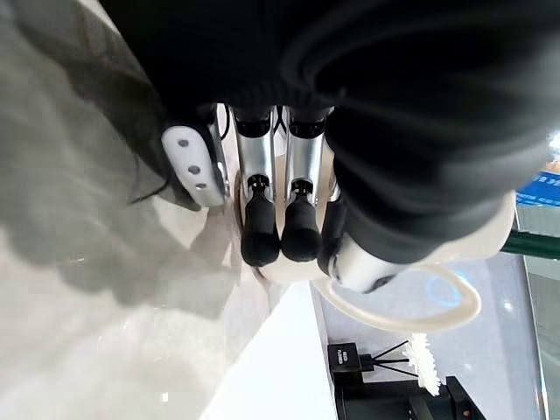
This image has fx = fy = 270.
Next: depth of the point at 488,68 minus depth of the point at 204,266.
approximately -81mm
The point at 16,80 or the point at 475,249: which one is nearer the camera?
the point at 16,80
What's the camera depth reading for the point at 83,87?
approximately 81mm
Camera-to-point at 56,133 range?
approximately 62mm
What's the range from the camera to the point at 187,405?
approximately 87mm
